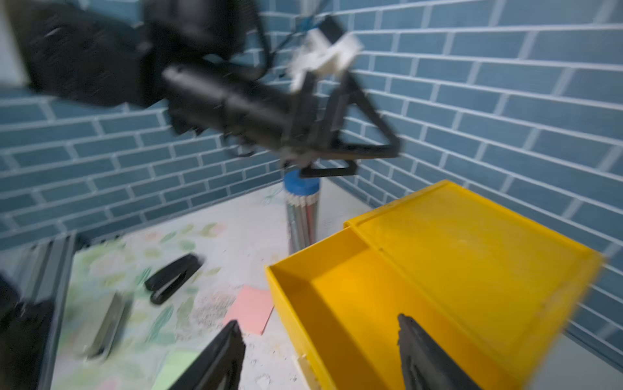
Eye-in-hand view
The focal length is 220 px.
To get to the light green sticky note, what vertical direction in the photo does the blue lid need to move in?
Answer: down
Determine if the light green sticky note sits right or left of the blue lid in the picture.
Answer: left
